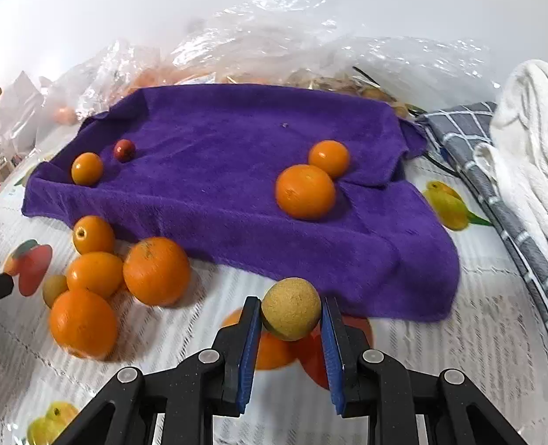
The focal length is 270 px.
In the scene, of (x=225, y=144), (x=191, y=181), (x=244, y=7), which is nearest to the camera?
(x=191, y=181)

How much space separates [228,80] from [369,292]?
30.2cm

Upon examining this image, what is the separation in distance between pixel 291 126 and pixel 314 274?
7.42 inches

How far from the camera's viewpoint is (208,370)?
7.0cm

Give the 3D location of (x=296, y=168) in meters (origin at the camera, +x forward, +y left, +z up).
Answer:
(0.179, -0.015, 0.036)

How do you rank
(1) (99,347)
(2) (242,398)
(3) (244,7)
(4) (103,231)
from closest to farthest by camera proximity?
(2) (242,398) < (1) (99,347) < (4) (103,231) < (3) (244,7)

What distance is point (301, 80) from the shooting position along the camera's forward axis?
0.29 metres

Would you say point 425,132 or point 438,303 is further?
point 425,132

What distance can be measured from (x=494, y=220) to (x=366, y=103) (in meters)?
0.18

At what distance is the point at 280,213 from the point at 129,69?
1.131ft

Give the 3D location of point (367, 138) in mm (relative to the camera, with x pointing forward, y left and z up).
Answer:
(249, -92, 85)

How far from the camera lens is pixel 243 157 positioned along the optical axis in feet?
0.78

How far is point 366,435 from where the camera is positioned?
0.310 ft

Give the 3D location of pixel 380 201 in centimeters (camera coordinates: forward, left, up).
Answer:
(18.8, -7.8, 1.6)

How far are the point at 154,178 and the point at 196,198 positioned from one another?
53 mm

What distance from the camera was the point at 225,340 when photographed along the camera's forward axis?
86 millimetres

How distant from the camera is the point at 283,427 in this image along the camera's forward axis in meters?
0.10

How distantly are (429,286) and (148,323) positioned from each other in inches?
6.42

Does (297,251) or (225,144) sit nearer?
(297,251)

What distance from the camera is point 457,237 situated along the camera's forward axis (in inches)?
6.97

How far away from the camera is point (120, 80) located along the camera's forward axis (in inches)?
12.43

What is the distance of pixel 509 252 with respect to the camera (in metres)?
0.16

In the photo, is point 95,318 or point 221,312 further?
point 221,312
